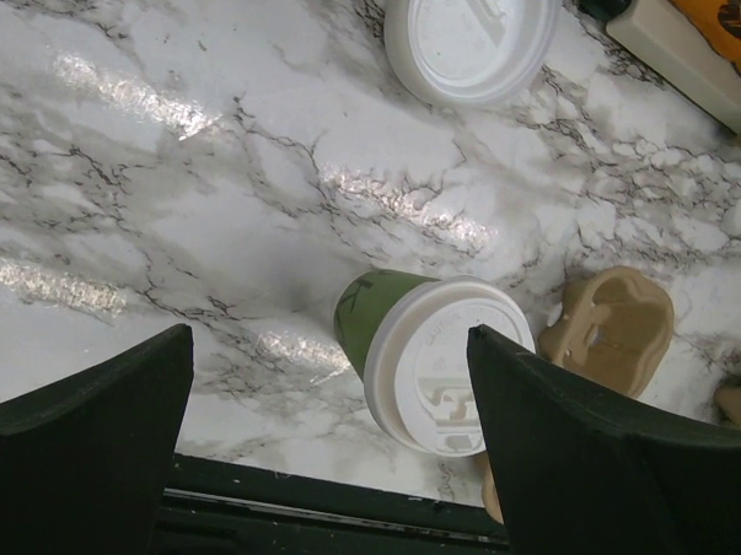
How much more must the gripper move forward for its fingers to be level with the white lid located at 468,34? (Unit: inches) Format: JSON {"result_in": 7.6}
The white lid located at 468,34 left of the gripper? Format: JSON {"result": false}
